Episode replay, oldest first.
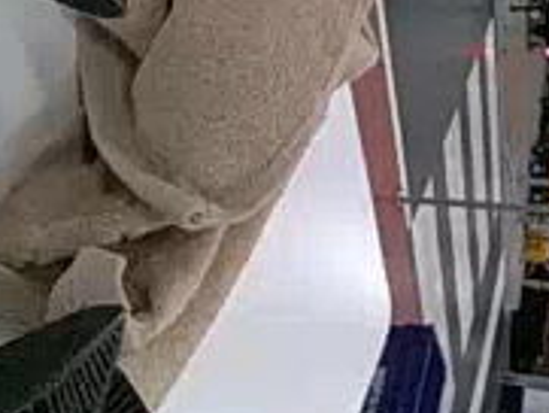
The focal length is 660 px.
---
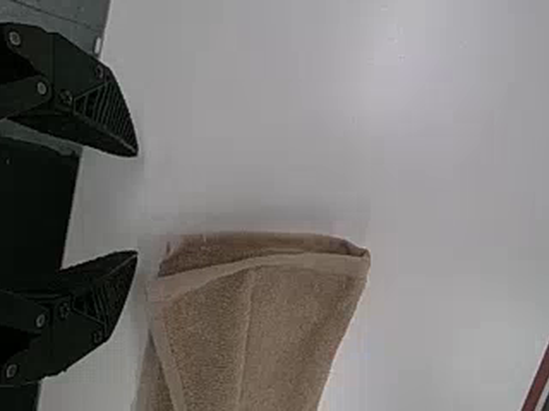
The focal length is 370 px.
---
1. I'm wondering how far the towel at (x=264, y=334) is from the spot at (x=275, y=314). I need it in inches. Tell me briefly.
I'd say 0.6 inches.
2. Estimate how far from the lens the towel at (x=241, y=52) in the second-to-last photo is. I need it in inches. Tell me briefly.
Close to 11.0 inches.
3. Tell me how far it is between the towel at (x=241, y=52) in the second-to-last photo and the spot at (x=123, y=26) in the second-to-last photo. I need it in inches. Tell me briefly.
About 2.0 inches, straight-line.
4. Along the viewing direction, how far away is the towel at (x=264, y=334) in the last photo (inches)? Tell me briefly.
About 10.3 inches from the camera.
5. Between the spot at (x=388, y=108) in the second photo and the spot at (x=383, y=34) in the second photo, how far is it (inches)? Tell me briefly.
It comes to 2.0 inches.
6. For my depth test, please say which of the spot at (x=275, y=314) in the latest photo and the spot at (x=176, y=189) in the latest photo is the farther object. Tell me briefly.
I think the spot at (x=275, y=314) in the latest photo.
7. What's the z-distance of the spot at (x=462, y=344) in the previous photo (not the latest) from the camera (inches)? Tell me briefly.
The spot at (x=462, y=344) in the previous photo (not the latest) sits about 219.6 inches away.
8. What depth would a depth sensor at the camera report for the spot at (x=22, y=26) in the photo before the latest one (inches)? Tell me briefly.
Its depth is about 10.9 inches.
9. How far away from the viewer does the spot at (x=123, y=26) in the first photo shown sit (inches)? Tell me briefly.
About 11.1 inches.
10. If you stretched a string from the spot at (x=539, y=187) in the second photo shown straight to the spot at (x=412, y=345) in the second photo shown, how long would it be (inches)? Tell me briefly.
That's roughly 8.6 inches.
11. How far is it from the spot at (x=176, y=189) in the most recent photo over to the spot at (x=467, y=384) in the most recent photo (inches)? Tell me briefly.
My estimate is 16.7 inches.
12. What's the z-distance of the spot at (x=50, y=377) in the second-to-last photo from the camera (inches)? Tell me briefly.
Around 6.7 inches.
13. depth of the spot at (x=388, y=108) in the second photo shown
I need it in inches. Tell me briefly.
About 11.0 inches.
